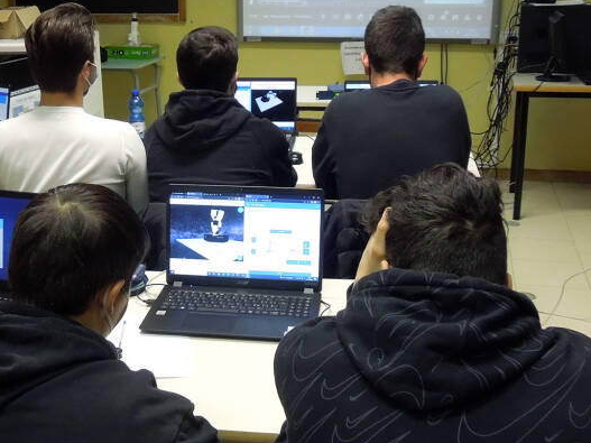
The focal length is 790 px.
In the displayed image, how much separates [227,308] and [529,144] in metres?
4.19

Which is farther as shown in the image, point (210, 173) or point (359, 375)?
point (210, 173)

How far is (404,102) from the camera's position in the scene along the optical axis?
2.76m

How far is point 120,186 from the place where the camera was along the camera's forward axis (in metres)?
2.41

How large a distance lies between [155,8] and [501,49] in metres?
2.44

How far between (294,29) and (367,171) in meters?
3.09

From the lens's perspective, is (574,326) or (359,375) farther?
(574,326)

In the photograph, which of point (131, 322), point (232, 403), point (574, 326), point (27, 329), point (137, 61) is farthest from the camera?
point (137, 61)

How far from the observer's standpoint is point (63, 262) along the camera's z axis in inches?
45.9

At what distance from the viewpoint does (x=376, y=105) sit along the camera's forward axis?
2.77 metres

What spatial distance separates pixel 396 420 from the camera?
108cm

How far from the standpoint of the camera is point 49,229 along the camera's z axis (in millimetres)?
1178

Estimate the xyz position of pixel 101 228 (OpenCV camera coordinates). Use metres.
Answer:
(-0.30, 0.01, 1.20)

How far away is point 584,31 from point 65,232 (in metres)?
4.29

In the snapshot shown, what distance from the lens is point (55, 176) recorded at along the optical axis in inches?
91.2

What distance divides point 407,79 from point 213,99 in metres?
0.79

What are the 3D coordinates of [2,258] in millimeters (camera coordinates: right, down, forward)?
(-758, 96, 1998)

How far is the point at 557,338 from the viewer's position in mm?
1154

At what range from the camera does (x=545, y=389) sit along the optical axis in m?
1.09

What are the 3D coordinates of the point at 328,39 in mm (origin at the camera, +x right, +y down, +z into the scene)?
(221, -1275, 5610)

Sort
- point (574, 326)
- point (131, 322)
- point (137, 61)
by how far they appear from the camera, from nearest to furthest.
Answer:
point (131, 322) < point (574, 326) < point (137, 61)

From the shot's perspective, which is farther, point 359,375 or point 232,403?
point 232,403

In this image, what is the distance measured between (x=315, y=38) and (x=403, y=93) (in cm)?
296
